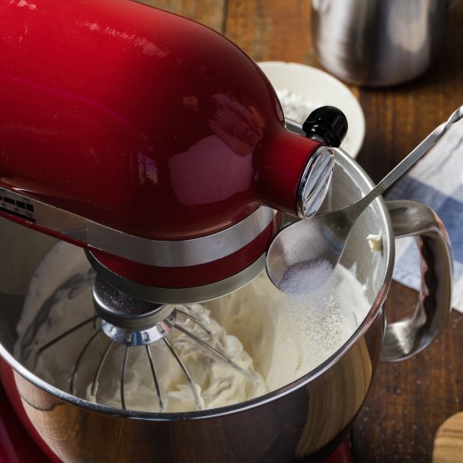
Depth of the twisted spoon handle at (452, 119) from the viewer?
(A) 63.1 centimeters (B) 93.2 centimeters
A
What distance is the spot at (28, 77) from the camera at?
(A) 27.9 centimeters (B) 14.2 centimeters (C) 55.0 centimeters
C
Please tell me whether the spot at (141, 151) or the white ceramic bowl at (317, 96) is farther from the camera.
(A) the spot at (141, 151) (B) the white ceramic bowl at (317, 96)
B
